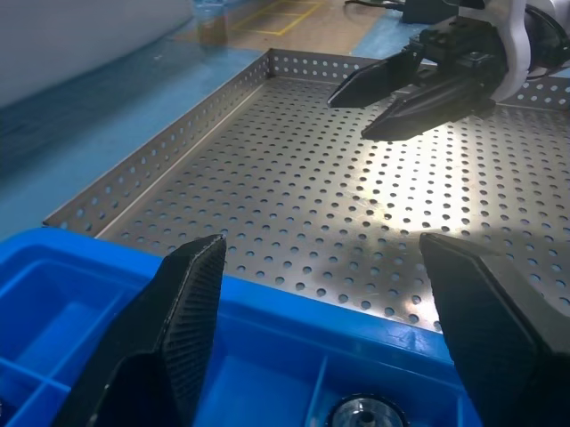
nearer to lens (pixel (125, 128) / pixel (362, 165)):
pixel (362, 165)
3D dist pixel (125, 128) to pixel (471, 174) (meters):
0.39
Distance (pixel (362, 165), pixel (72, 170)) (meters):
0.30
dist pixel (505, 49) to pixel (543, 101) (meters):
0.28
